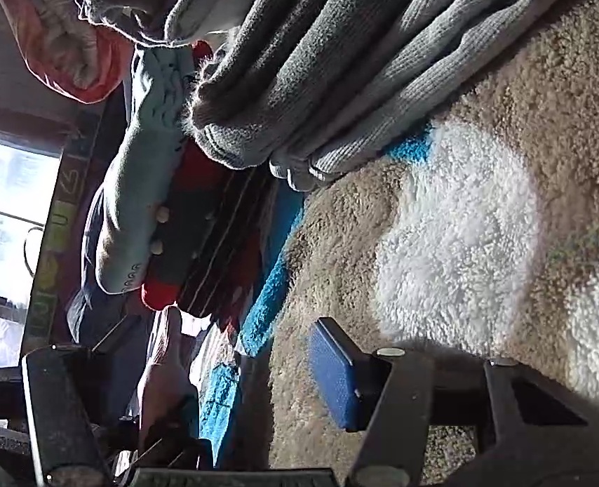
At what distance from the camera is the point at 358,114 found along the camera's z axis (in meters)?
0.18

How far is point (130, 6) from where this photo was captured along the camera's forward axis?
0.745 feet

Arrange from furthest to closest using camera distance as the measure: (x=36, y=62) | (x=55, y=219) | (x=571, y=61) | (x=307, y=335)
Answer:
1. (x=55, y=219)
2. (x=36, y=62)
3. (x=307, y=335)
4. (x=571, y=61)

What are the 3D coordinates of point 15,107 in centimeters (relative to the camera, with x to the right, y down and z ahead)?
(-102.0, -48.5, 164.7)

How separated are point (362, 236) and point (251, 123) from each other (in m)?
0.07

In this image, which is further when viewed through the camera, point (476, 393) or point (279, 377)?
point (279, 377)

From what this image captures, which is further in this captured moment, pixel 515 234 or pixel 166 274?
pixel 166 274

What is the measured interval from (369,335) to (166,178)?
254 millimetres

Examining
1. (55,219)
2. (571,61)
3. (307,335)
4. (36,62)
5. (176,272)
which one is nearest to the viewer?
(571,61)

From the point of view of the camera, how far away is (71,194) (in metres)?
1.71

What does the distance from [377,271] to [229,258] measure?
0.27 meters

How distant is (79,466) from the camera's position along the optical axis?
5.9cm

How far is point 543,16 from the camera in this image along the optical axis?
0.11m

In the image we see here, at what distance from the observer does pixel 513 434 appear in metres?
0.07

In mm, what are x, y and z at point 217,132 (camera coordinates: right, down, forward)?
(-37, -50, 230)

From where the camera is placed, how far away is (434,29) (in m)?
0.14

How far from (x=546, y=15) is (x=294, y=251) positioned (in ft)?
0.53

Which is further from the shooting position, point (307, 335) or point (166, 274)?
point (166, 274)

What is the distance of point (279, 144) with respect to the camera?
227mm

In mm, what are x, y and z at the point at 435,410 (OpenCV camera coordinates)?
(25, 30, 88)

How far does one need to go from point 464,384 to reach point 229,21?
0.650 ft

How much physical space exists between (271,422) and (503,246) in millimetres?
151

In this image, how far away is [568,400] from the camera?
8.1 centimetres
